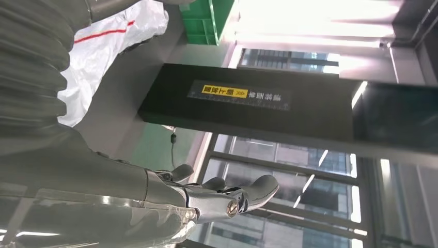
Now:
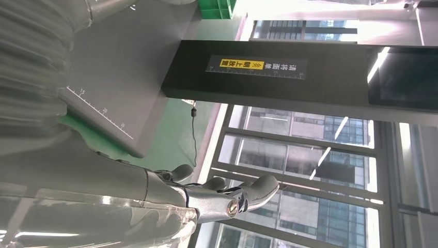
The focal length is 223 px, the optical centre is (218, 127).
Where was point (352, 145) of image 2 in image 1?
[335, 173]
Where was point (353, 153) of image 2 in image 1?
[336, 181]
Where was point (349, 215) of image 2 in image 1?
[333, 246]
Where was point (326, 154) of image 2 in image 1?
[310, 181]
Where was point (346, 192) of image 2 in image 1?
[330, 222]
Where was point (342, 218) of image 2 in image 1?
[327, 247]
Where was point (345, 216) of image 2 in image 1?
[330, 246]
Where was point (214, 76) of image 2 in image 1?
[195, 102]
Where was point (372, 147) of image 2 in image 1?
[355, 176]
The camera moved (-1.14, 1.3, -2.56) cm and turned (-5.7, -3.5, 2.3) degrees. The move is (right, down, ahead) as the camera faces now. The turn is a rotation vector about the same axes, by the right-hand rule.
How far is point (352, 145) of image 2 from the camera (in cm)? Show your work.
Same point in image 1: (335, 173)
Lens distortion: small
With the camera's turn undone = (335, 173) rotated by (5.7, 3.5, -2.3) degrees = (352, 146)
Disparity in y = 146 - 145 = 1 px, too small to triangulate
Depth by eye ≈ 242.6 cm
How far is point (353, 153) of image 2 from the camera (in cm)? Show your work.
Same point in image 1: (336, 181)
Lens distortion: small
With the camera's turn undone = (336, 181) rotated by (5.7, 3.5, -2.3) degrees = (353, 154)
Disparity in y = 154 - 153 = 1 px, too small to triangulate
Depth by eye ≈ 237.3 cm
